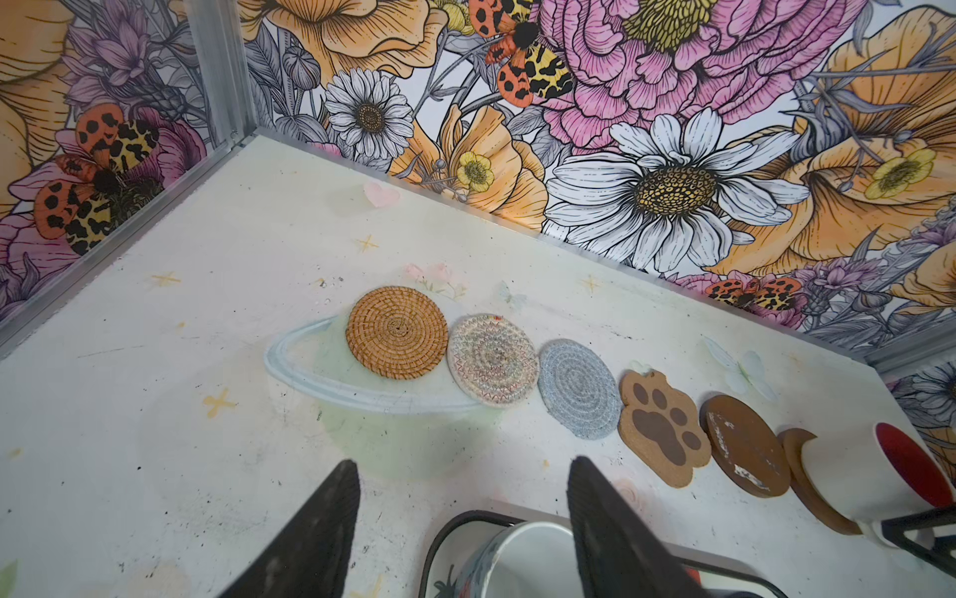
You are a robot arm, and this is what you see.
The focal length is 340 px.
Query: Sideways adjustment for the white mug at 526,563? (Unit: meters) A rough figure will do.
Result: Right by 0.04 m.
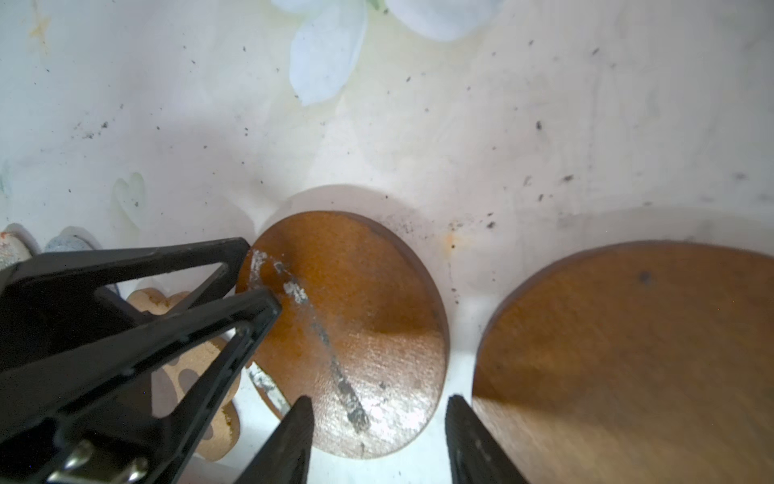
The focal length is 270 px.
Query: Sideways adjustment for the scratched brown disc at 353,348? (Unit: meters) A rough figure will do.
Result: Left by 0.01 m.
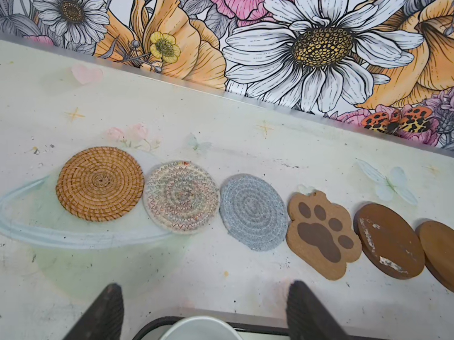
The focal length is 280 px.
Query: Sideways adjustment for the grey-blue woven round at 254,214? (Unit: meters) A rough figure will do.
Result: Right by 0.07 m.
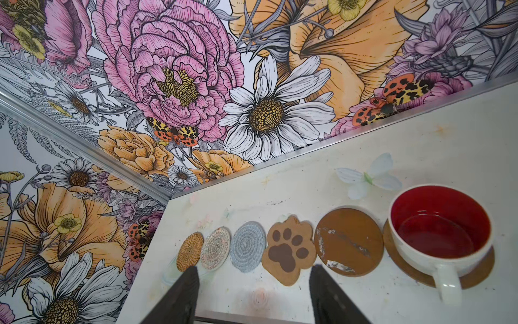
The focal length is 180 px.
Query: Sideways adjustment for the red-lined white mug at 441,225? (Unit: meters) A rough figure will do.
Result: Right by 0.26 m.
